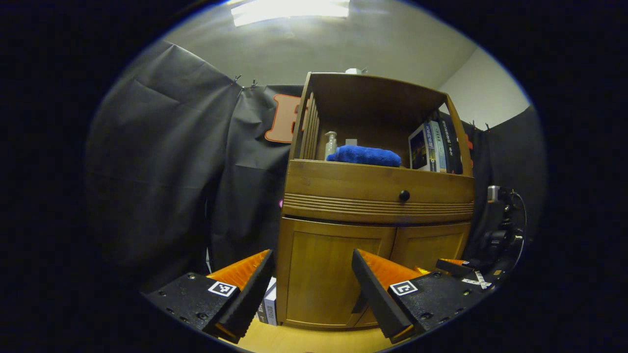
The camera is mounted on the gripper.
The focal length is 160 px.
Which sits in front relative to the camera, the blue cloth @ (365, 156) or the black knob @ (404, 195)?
The black knob.
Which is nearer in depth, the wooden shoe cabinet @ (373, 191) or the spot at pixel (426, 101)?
The wooden shoe cabinet @ (373, 191).
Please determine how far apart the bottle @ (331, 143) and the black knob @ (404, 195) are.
37.0 cm.
